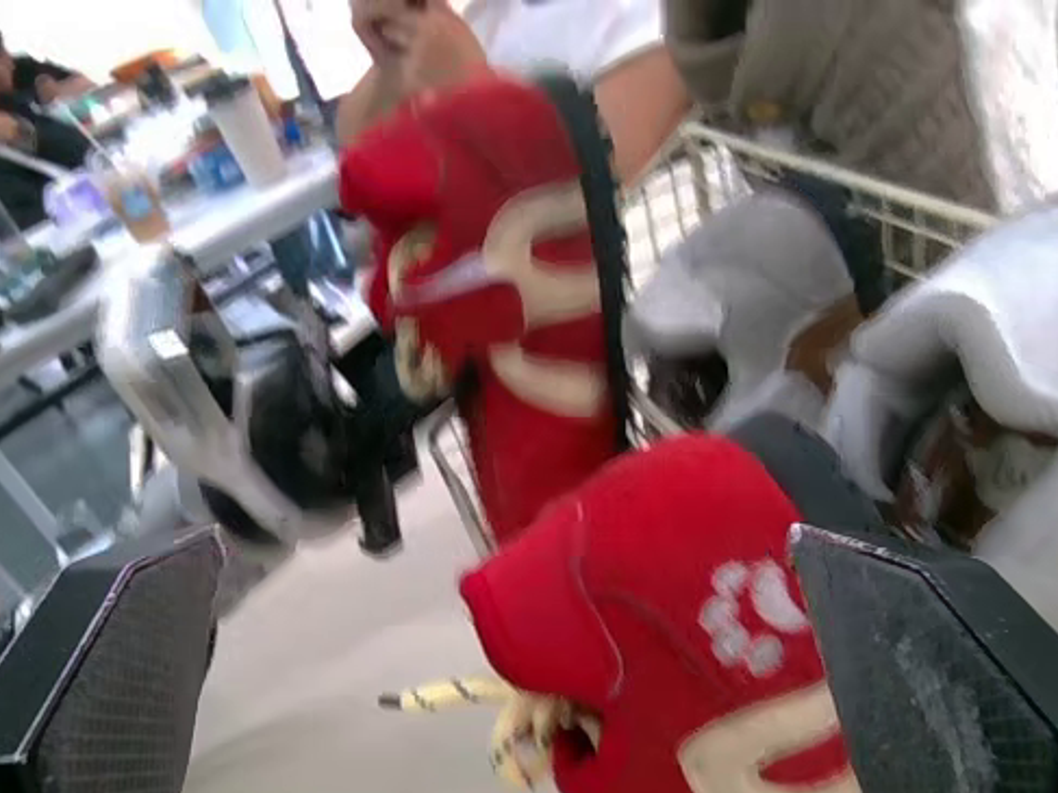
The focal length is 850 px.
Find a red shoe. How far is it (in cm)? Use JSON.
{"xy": [483, 185], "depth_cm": 21.2}
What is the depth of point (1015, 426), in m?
0.12
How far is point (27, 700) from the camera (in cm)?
6.4
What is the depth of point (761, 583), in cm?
12.6
